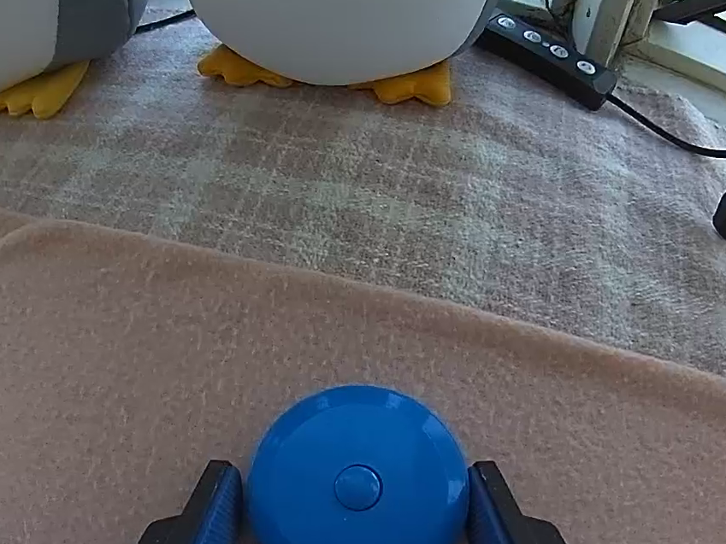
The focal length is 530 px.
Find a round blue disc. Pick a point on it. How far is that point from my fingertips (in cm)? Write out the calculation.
Where the fingertips would meet: at (354, 482), depth ≈ 12.9 cm
Round blue disc: at (358, 493), depth ≈ 10.9 cm
Ahead = object depth - fingertip depth = 10.9 - 12.9 = -2.0 cm
Right of the fingertips ≈ 0.1 cm
Down from the fingertips ≈ -0.3 cm
Straight-line distance = sqrt(ahead^2 + right^2 + down^2) = sqrt((-2.0)^2 + 0.1^2 + (-0.3)^2) = 2.0 cm
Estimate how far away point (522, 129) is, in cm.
18.3
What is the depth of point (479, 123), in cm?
18.3
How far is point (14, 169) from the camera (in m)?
0.18
